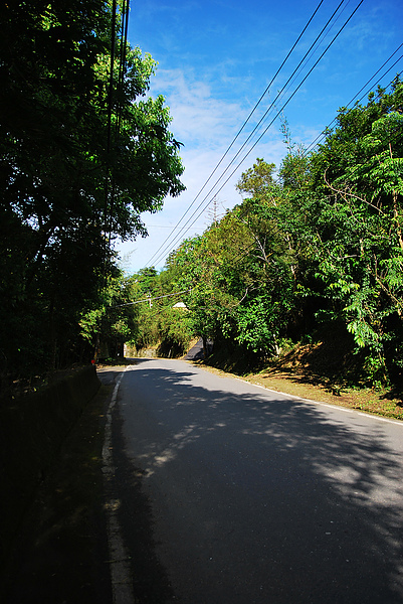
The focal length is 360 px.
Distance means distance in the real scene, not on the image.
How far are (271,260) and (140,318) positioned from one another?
33456 millimetres

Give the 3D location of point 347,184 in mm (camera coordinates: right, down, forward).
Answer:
(4125, -3314, 10227)

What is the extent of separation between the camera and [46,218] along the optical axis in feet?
22.9

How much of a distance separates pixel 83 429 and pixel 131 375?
523 inches

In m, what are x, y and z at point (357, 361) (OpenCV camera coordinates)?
(5.20, 2.00, 12.06)

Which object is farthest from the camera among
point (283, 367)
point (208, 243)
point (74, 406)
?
point (208, 243)

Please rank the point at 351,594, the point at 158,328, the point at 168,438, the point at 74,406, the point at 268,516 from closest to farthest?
the point at 351,594, the point at 268,516, the point at 168,438, the point at 74,406, the point at 158,328

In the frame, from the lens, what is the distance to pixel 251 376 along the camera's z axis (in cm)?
1730

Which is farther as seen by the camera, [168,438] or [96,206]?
[96,206]

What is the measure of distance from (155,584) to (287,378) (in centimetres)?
1264

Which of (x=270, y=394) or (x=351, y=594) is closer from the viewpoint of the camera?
(x=351, y=594)

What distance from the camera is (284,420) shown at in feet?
24.2

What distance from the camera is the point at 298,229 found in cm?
1237

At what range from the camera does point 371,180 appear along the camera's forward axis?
9.41 meters

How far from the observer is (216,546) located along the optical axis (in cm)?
309

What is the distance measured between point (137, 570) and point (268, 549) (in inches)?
42.3

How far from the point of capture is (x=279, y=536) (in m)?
3.17

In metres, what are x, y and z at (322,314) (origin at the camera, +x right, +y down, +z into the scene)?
(3.72, 0.39, 11.13)

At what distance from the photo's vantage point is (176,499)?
4027mm

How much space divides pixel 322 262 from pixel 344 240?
82 centimetres

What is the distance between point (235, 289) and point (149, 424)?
38.7 ft

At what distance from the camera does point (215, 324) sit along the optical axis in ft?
73.3

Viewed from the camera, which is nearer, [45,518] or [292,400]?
[45,518]
